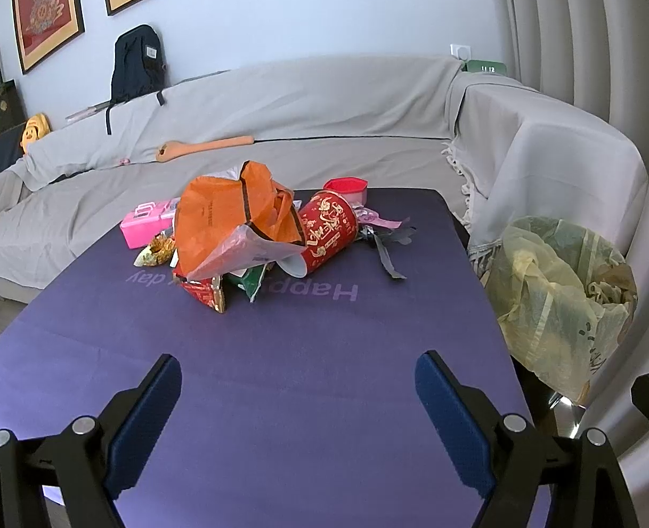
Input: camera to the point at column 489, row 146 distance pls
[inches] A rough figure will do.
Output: 23 in
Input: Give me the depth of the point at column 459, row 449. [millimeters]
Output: 73 mm
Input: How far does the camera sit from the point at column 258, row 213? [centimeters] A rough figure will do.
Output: 27 cm
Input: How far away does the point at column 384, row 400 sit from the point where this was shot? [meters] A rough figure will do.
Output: 0.21 m
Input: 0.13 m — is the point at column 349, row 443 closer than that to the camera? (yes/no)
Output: no
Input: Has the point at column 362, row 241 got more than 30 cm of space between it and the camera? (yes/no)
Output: yes
